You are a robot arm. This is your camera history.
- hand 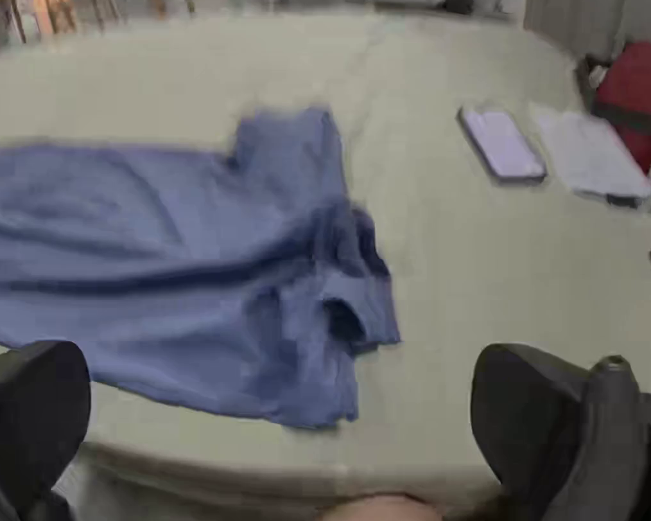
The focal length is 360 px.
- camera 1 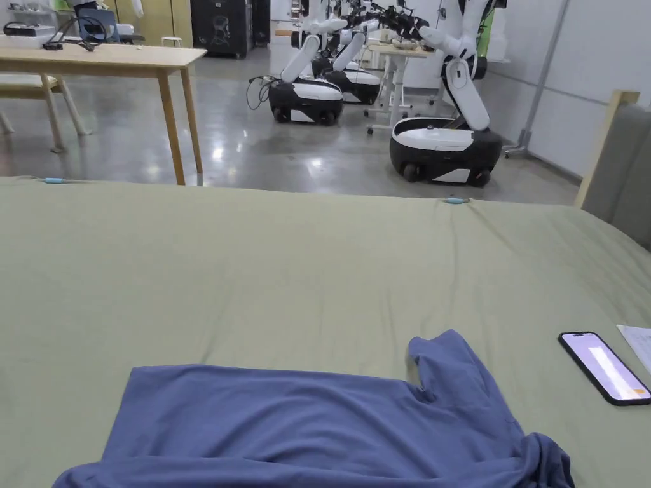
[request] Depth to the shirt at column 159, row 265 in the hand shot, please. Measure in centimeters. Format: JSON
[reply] {"estimate_cm": 29.5}
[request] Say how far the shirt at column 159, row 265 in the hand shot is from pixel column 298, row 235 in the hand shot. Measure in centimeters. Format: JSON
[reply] {"estimate_cm": 12.4}
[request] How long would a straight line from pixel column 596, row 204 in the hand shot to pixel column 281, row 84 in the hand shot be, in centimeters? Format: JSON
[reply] {"estimate_cm": 51.8}
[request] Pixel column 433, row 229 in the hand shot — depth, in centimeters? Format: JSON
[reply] {"estimate_cm": 35.7}
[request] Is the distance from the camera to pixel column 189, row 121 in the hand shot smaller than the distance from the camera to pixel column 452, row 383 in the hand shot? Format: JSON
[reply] {"estimate": false}
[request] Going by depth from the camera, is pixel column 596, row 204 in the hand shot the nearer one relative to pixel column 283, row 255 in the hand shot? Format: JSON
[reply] {"estimate": false}
